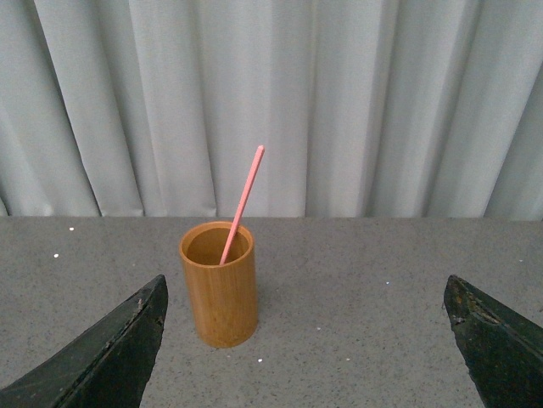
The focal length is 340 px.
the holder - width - 3.0 inches
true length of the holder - 5.8 inches
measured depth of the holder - 13.6 inches
